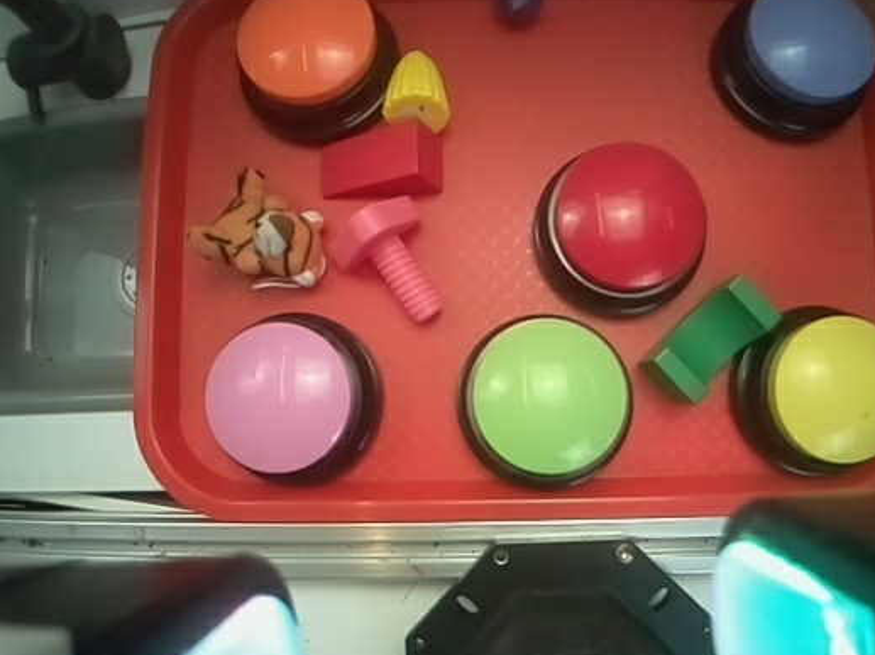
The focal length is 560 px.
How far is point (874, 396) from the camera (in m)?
0.258
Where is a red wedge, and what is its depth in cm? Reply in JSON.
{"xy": [385, 163], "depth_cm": 27.7}
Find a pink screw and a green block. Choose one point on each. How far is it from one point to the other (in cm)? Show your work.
Pink screw: pixel (391, 258), depth ≈ 26.8 cm
Green block: pixel (708, 339), depth ≈ 28.0 cm
Difference in the image plane ≈ 16.1 cm
Depth difference = 28.0 - 26.8 = 1.2 cm
Distance = sqrt(difference in the image plane^2 + depth difference^2) = sqrt(16.1^2 + 1.2^2) = 16.1 cm
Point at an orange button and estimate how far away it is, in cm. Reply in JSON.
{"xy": [307, 44], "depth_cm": 25.8}
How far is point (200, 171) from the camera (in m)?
0.293
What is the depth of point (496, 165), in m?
0.294
